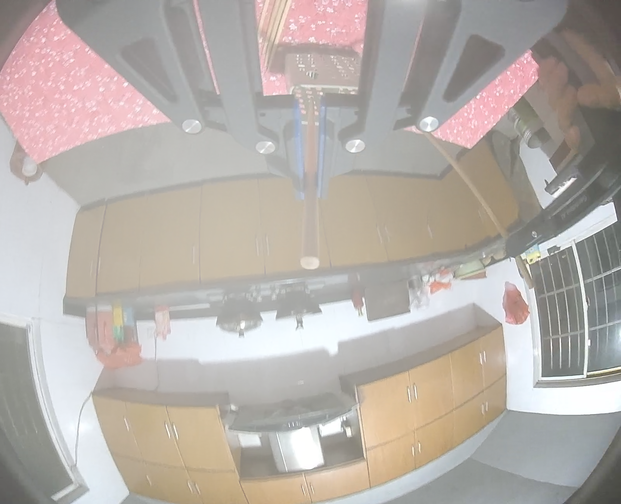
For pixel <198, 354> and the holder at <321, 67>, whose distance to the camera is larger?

Pixel <198, 354>

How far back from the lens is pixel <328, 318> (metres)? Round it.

About 1.9 meters

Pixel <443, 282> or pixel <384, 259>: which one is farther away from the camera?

Pixel <443, 282>

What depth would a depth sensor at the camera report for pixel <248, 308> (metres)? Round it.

About 1.5 meters

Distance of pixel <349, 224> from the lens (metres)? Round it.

About 1.5 meters

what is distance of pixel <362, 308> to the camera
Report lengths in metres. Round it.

About 1.9 meters

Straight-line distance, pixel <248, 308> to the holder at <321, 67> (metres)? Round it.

About 1.4 meters

